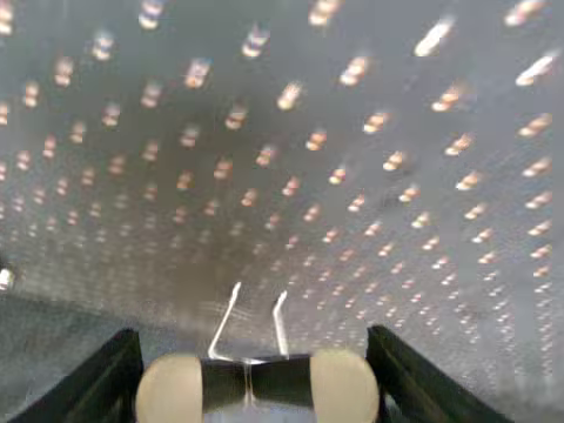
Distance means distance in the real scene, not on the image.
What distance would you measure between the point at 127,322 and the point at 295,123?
24.4cm

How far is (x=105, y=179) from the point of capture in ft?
0.56

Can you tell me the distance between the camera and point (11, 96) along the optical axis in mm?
136

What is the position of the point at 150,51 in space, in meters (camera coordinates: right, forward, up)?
(-0.041, 0.116, 0.051)

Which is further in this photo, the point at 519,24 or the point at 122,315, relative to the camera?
the point at 122,315

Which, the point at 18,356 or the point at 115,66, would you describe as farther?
the point at 18,356

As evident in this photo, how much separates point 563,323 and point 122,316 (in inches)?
11.93

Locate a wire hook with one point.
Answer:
(220, 329)

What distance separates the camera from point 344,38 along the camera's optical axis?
10.9 centimetres

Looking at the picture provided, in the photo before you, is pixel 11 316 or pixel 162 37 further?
pixel 11 316

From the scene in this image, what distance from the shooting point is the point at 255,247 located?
8.03 inches

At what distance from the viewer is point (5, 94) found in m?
0.14

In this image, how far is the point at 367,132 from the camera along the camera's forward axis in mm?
135

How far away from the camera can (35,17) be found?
4.30 inches

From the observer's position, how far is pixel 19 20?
0.11 meters

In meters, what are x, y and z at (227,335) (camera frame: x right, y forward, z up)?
(-0.046, 0.312, -0.103)

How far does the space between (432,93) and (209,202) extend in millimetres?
103

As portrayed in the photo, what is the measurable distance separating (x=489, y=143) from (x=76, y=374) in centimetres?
14.1
